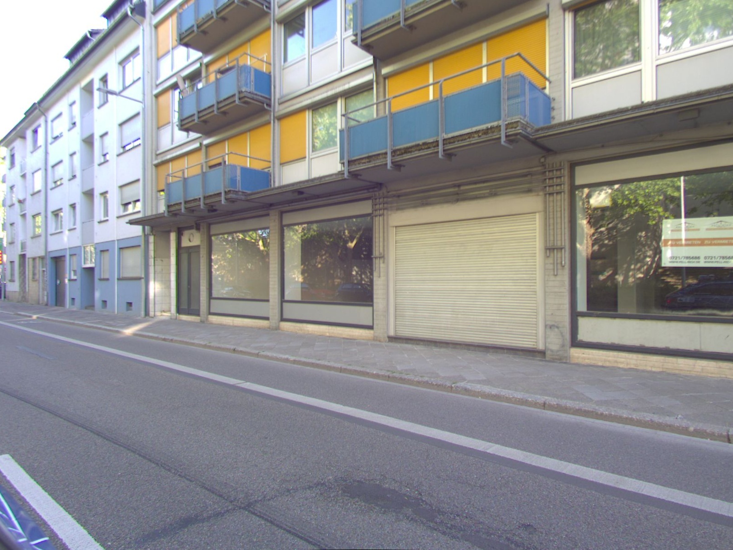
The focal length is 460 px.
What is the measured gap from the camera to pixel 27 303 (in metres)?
32.0

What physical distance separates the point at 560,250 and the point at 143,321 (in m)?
15.7

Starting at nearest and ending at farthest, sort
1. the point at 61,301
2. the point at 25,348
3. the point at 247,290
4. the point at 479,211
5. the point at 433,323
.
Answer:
the point at 479,211 → the point at 433,323 → the point at 25,348 → the point at 247,290 → the point at 61,301

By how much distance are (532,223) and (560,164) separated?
1.09 m

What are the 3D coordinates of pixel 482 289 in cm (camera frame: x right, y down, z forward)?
(227, 29, 895)

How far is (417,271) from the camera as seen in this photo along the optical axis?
998cm

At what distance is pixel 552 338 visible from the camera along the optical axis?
798 cm

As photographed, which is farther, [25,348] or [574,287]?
[25,348]

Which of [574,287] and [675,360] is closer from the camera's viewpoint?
[675,360]

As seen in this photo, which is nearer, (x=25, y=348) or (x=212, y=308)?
(x=25, y=348)

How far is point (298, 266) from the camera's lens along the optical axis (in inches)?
536

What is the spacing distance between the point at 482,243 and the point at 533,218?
3.50 feet

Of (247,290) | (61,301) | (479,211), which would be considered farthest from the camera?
(61,301)

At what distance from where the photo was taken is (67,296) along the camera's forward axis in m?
26.0

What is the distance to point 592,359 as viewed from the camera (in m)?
7.59

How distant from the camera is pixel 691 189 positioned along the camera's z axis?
7.98 meters

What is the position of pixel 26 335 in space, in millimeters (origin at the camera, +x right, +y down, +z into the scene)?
(-10777, 1852, 14453)

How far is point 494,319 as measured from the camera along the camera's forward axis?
8.83 meters

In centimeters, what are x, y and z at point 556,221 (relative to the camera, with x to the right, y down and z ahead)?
(330, -90, 792)

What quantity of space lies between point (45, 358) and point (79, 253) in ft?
58.6

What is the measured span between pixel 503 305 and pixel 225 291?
1074 centimetres

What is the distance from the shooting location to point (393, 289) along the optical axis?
1041 cm

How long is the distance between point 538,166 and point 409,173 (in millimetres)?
2574
